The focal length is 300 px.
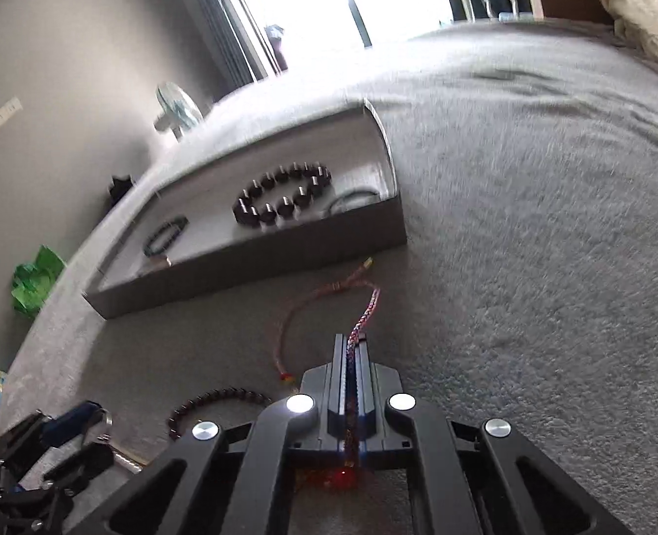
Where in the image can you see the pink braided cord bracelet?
[368, 310]

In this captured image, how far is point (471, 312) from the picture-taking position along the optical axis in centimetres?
12.4

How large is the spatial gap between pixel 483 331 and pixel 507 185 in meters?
0.110

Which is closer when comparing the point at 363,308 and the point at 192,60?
the point at 363,308

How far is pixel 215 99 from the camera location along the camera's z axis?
2.131 meters

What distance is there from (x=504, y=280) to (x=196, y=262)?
177 millimetres

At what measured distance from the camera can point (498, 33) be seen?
0.541 m

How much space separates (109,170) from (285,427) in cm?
184.1

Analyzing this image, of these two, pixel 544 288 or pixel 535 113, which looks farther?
pixel 535 113

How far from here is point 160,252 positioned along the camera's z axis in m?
0.281

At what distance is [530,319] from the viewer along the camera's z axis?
0.109 m

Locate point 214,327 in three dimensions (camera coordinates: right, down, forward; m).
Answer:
(-0.074, 0.038, 0.181)

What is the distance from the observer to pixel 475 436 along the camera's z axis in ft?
0.223

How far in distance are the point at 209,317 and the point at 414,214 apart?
149 mm

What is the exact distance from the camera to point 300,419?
7.3cm

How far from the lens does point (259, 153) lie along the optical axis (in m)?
0.323

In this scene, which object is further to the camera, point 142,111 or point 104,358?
point 142,111

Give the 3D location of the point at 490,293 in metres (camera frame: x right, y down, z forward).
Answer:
(0.075, 0.012, 0.126)
